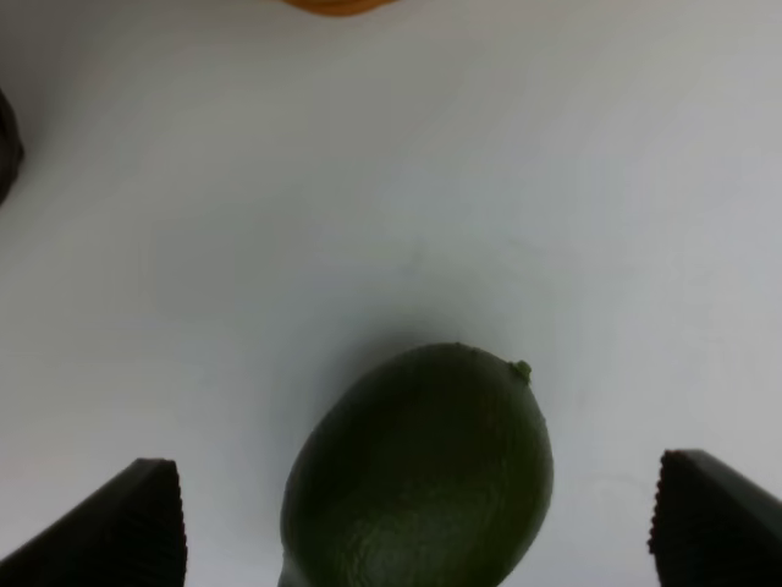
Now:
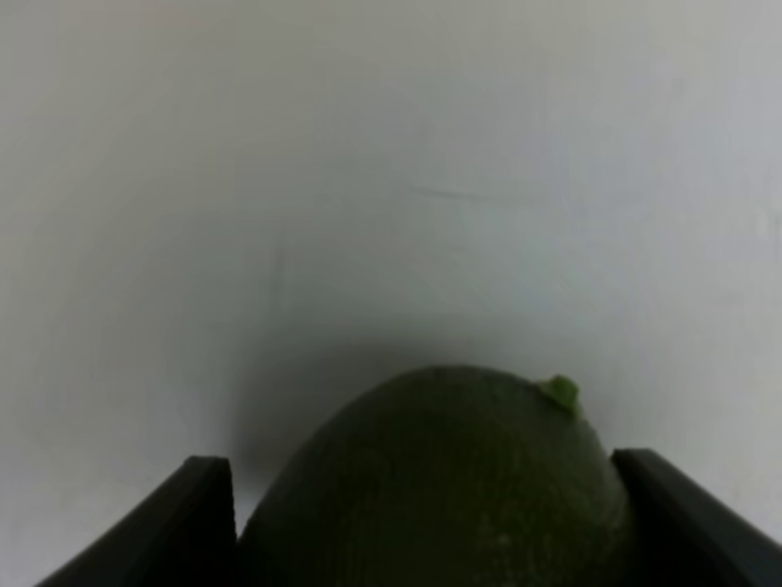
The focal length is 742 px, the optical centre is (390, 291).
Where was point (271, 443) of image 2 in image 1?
[370, 354]
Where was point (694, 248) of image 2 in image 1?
[653, 295]
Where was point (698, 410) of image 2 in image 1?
[634, 395]
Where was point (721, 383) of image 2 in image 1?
[652, 381]
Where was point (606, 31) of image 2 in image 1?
[631, 156]
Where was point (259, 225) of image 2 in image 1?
[401, 216]
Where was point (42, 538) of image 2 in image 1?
[204, 383]
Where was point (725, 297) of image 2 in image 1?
[665, 329]
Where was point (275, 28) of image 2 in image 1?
[444, 104]
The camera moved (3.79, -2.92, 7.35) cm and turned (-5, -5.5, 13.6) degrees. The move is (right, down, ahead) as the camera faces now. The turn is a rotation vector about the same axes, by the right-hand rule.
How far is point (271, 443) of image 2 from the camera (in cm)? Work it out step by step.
Match in image 1: (370, 354)
Lens distortion: small
Corrected for the turn = (370, 354) rotated by (5, 5.5, -13.6) degrees = (448, 284)
Disparity in x = 448 − 271 = 177 px
Pixels from centre = 448 − 390 = 58 px
Depth = (focal length × move right − pixels from centre × move ahead) / disparity = (742 × 3.79 − 58 × 7.35) / 177 = (2812.18 − 426.3) / 177 = 2385.88 / 177 = 13.5 cm
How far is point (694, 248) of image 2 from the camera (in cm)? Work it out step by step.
Match in image 1: (653, 295)
Lens distortion: small
Corrected for the turn = (653, 295) rotated by (5, 5.5, -13.6) degrees = (723, 156)
Disparity in y = 156 − 248 = -92 px
Pixels from centre = 156 − 291 = -135 px
Depth = (focal length × move down − pixels from centre × move ahead) / disparity = (742 × (-2.92) − (-135) × 7.35) / (-92) = (-2166.64 − (-992.25)) / (-92) = -1174.39 / (-92) = 12.8 cm
